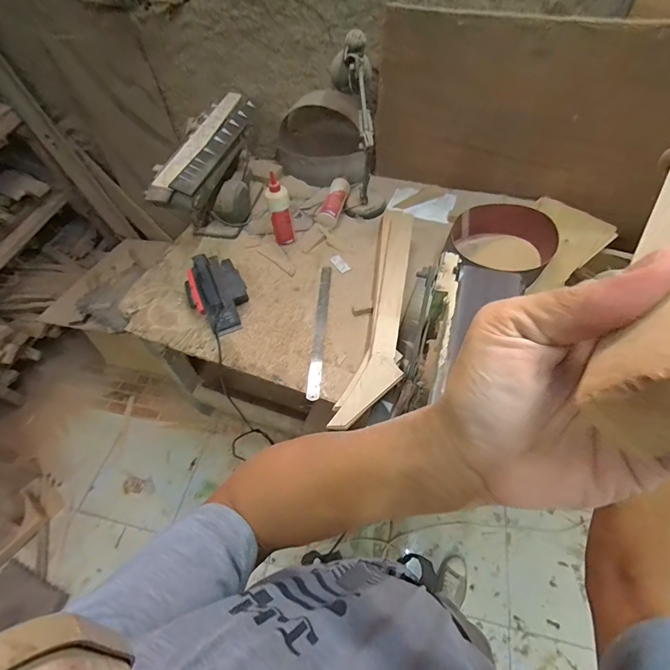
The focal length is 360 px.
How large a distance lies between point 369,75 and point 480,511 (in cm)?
146.8

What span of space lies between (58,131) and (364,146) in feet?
4.680

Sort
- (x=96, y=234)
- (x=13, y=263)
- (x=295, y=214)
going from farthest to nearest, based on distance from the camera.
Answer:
(x=96, y=234)
(x=13, y=263)
(x=295, y=214)

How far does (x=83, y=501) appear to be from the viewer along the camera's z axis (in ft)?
4.490

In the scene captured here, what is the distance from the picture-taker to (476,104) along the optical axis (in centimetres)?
99.6

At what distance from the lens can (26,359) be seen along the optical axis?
4.847ft

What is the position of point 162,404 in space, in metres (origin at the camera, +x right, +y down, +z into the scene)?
(-0.768, 0.308, 1.609)

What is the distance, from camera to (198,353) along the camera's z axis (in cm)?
93.3

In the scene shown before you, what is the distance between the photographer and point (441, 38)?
0.896 metres

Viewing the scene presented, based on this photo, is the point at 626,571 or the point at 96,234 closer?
the point at 626,571

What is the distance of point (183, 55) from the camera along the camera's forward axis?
128.9 centimetres

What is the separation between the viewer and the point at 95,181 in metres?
1.760

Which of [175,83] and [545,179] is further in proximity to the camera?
[175,83]

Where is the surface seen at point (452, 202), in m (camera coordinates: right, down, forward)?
(0.387, -0.437, 1.190)

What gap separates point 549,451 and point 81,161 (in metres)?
2.138

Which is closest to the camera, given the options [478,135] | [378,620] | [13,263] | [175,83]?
[378,620]

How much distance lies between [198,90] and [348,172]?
718mm

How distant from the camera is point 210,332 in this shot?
37.59 inches

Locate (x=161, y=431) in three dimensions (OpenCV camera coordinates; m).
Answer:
(-0.742, 0.413, 1.548)

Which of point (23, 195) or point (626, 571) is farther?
point (23, 195)

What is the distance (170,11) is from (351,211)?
0.846 metres

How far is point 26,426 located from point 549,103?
212.0 centimetres
